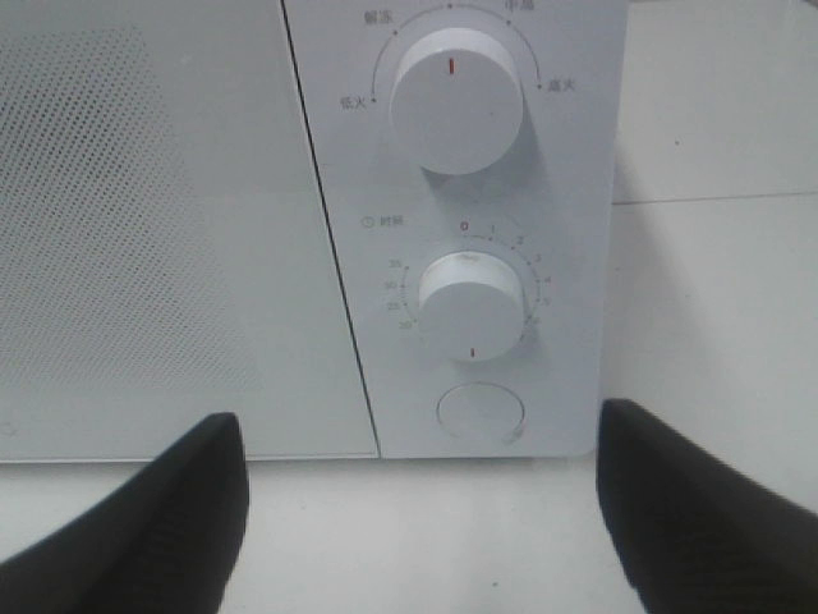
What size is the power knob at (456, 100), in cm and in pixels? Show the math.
True span ≈ 3.8 cm
Edge pixels: (456, 28), (456, 174)
Span in pixels = 174 − 28 = 146 px
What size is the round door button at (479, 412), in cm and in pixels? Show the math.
True span ≈ 3.5 cm
Edge pixels: (436, 411), (523, 415)
Span in pixels = √((523 − 436)² + (415 − 411)²) = 87 px
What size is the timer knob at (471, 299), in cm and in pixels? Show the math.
True span ≈ 3.9 cm
Edge pixels: (471, 251), (471, 361)
Span in pixels = 361 − 251 = 110 px
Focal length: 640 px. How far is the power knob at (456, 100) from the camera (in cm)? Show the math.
Distance = focal length × true span / span in pixels = 640 × 3.8 / 146 = 16.7 cm
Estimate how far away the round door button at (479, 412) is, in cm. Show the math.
Distance = focal length × true span / span in pixels = 640 × 3.5 / 87 = 25.7 cm
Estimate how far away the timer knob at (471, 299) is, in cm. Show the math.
Distance = focal length × true span / span in pixels = 640 × 3.9 / 110 = 22.7 cm
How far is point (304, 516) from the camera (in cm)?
28.7
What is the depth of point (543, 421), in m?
0.26
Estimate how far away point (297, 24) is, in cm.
17.9
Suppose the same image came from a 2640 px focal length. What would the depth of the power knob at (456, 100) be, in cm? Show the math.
Distance = focal length × true span / span in pixels = 2640 × 3.8 / 146 = 68.7 cm
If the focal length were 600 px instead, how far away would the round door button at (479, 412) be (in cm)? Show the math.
Distance = focal length × true span / span in pixels = 600 × 3.5 / 87 = 24.1 cm
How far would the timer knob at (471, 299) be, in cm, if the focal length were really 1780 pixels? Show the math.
Distance = focal length × true span / span in pixels = 1780 × 3.9 / 110 = 63.1 cm
